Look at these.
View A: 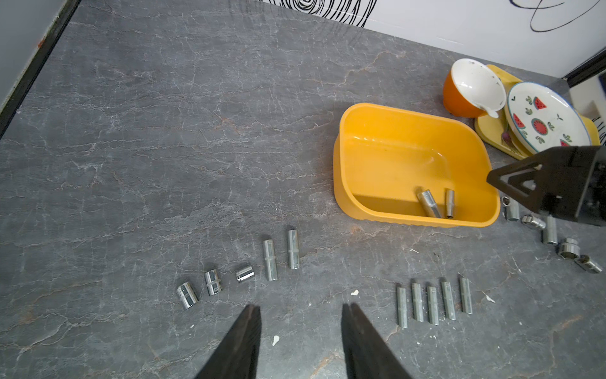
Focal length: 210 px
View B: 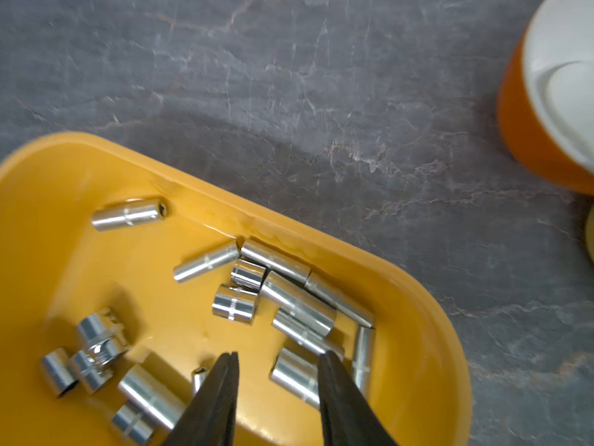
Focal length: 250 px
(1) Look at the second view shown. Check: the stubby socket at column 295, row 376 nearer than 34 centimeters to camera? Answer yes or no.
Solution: Yes
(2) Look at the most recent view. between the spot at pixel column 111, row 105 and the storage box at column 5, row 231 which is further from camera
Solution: The spot at pixel column 111, row 105
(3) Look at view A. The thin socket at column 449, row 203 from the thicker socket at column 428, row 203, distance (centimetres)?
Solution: ~4.7 centimeters
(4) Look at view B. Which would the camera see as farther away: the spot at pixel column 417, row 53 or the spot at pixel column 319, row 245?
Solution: The spot at pixel column 417, row 53
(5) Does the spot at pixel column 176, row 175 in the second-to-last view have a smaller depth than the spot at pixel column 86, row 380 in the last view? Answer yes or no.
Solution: No
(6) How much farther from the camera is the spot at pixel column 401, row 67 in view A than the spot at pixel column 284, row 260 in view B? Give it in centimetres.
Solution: 31.0 centimeters
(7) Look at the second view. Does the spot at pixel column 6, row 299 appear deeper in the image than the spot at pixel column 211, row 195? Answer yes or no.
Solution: Yes
